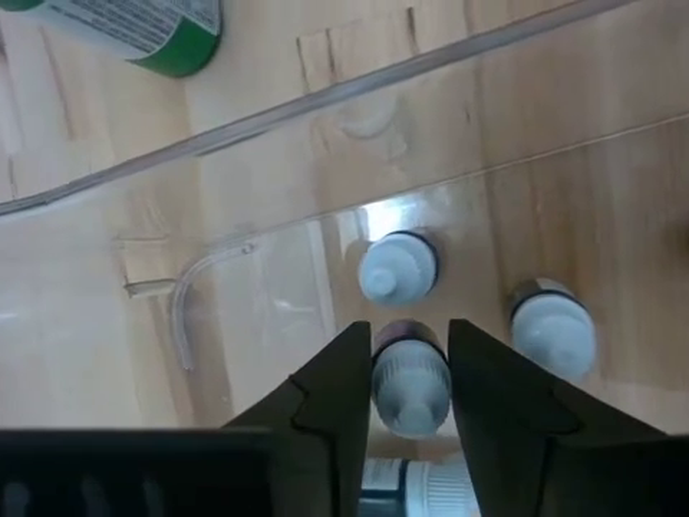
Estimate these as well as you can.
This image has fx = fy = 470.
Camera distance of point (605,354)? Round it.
Around 5 inches.
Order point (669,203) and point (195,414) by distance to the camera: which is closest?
Pretty sure it's point (669,203).
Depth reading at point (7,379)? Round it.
The camera is 8 inches from point (7,379).
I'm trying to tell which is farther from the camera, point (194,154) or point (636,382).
Point (194,154) is the farther one.
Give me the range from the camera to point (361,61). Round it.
Its depth is about 6 inches.
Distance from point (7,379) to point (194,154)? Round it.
roughly 5 inches
